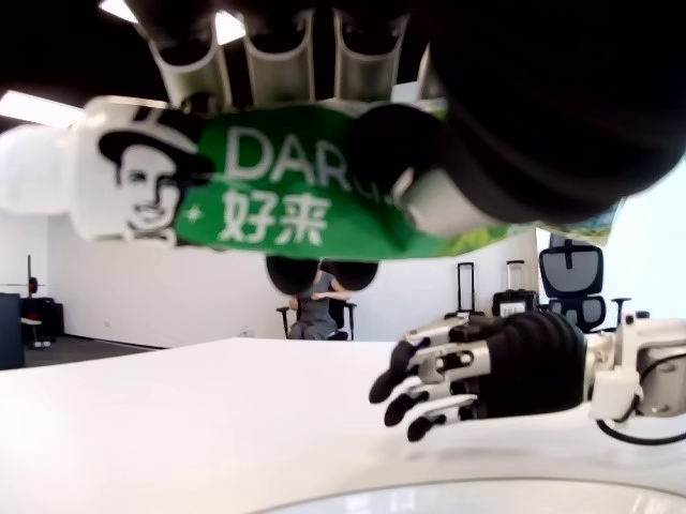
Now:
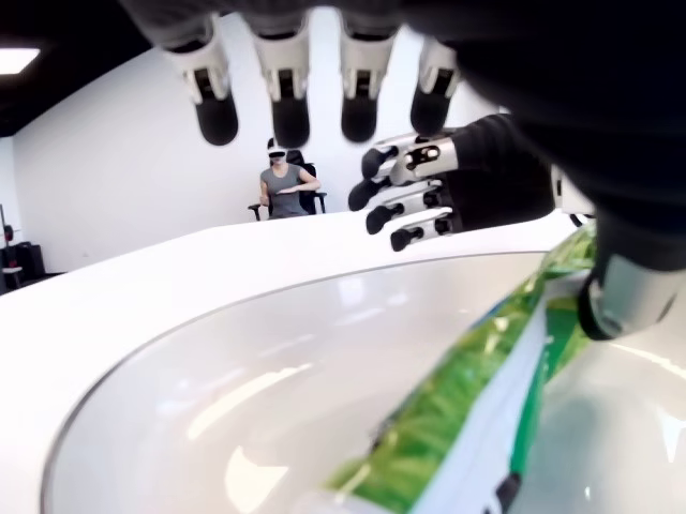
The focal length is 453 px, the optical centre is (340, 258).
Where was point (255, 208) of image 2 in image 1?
[283, 311]
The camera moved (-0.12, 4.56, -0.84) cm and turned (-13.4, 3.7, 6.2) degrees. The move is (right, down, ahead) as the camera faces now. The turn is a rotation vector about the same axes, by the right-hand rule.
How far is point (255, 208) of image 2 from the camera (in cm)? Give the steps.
Match in image 1: (283, 311)
Lens distortion: small
With the camera's turn undone = (283, 311) rotated by (13.4, -3.7, -6.2) degrees = (253, 212)
Disparity in y = 212 - 208 = 4 px, too small to triangulate
Estimated depth ≈ 341.8 cm
